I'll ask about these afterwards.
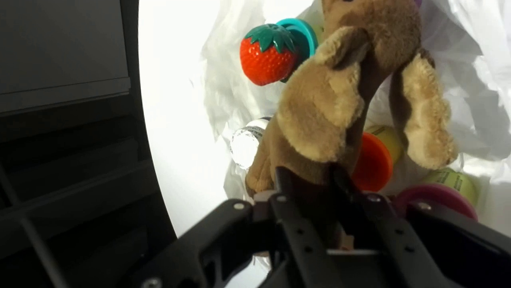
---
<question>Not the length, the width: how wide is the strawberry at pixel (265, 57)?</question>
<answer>~1.6 inches</answer>
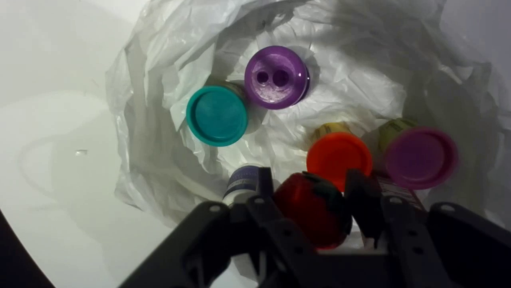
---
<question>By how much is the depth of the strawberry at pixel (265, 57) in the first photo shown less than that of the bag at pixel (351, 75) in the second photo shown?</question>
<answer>1.5 inches</answer>
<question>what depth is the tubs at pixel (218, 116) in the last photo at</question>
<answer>~9.4 inches</answer>
